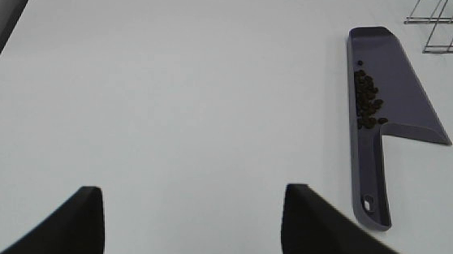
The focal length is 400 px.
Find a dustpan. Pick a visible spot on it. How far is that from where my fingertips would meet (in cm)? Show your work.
Where the fingertips would meet: pixel (191, 213), depth ≈ 12.1 cm
Dustpan: pixel (388, 89), depth ≈ 55.5 cm
Ahead = object depth - fingertip depth = 55.5 - 12.1 = 43.4 cm
Right of the fingertips ≈ 27.0 cm
Down from the fingertips ≈ -5.7 cm
Straight-line distance = √(ahead² + right² + down²) = √(43.4² + 27.0² + (-5.7)²) = 51.4 cm
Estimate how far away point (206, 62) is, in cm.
58.7
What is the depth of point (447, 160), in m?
0.477
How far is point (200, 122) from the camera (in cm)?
50.8
